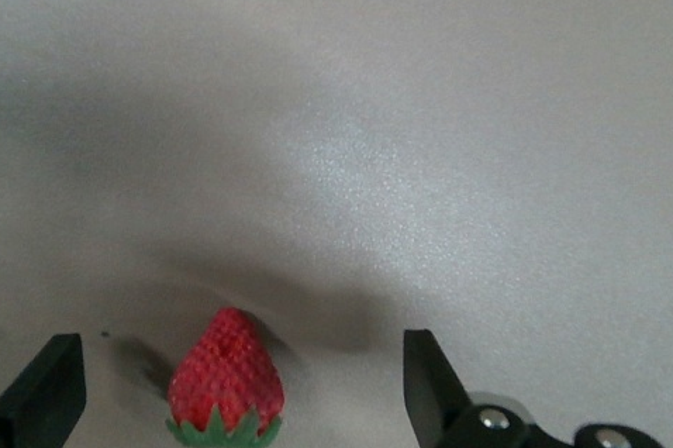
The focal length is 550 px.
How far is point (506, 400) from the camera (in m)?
0.16
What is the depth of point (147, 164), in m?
0.16
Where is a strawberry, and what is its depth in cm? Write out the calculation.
Location: (225, 392)
Endpoints: (225, 309), (225, 447)
Apparent span = 447 - 309 = 138 px
Real span ≈ 3.5 cm
Distance from the camera = focal length × real span / apparent span = 550 × 3.5 / 138 = 13.9 cm
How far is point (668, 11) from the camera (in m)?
0.17
